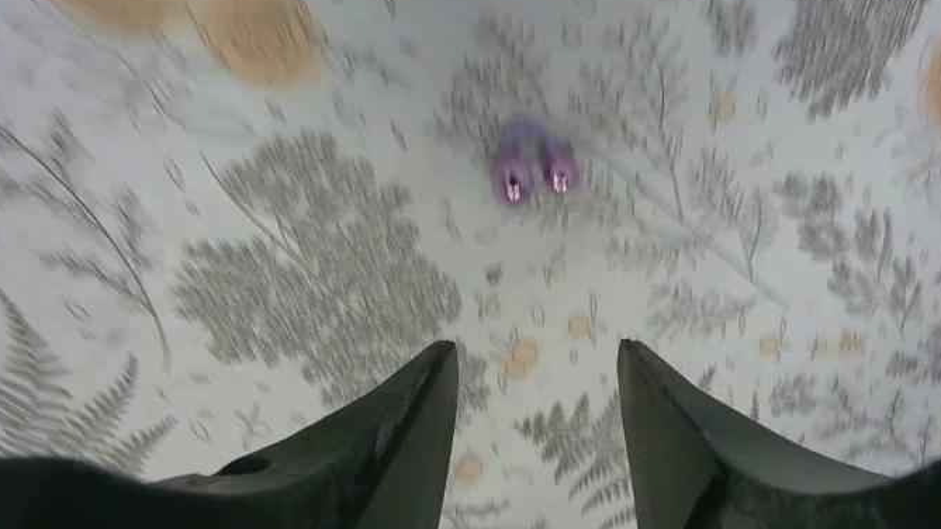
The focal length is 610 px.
The Euclidean distance from the gripper fingertips to the glossy purple clip-shaped earbud at (557, 162) is 8.5 centimetres.
